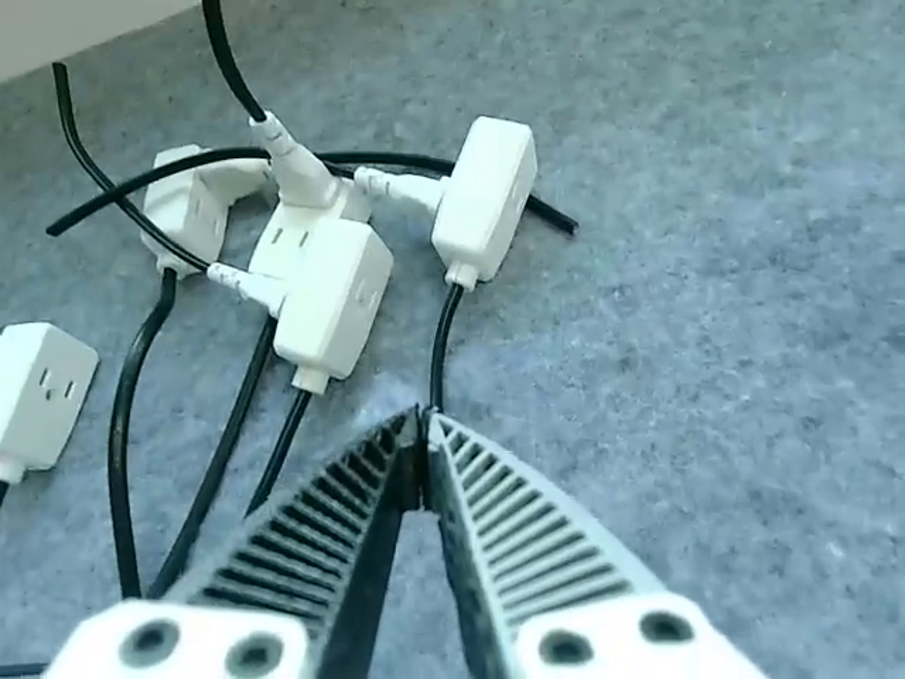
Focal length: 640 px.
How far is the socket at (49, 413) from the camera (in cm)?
22.5
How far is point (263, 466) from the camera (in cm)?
20.6
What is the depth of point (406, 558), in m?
0.177
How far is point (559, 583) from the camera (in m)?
0.084
